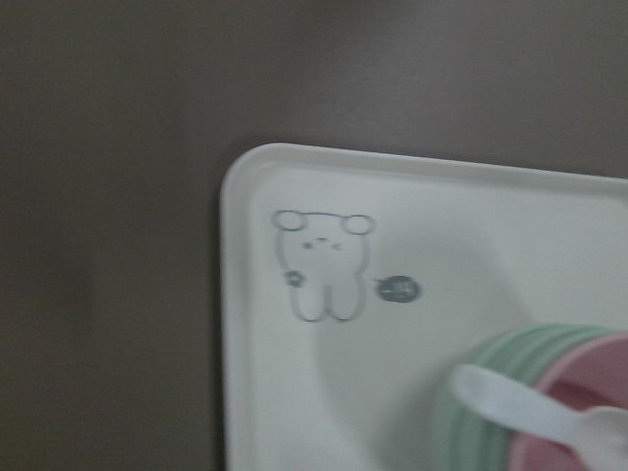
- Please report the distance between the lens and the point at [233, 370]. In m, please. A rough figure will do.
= 0.24
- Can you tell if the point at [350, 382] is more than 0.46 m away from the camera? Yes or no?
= no
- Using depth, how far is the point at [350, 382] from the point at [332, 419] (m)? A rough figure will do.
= 0.02
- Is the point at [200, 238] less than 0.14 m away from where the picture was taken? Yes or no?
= no
